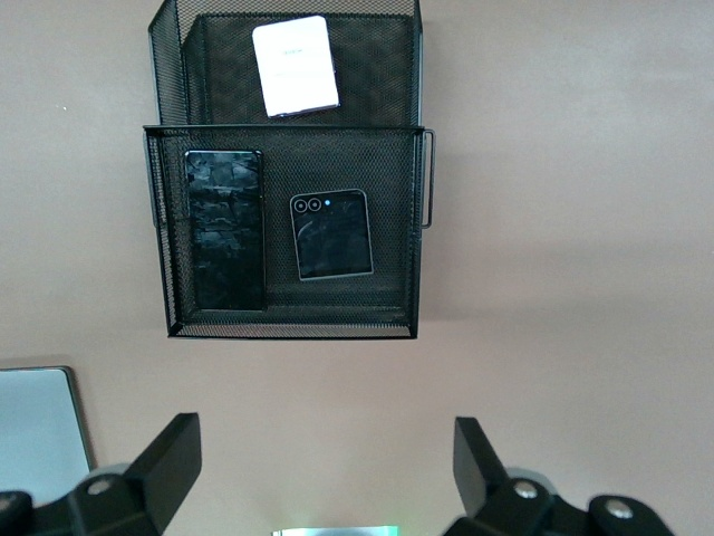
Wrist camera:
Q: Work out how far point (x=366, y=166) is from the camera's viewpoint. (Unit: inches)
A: 16.1 inches.
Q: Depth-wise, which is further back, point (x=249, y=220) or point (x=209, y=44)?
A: Point (x=209, y=44).
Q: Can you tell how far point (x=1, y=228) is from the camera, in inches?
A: 21.6 inches.
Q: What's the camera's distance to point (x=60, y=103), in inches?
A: 20.1 inches.
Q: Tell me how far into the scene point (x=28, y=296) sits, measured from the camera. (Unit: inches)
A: 22.4 inches.
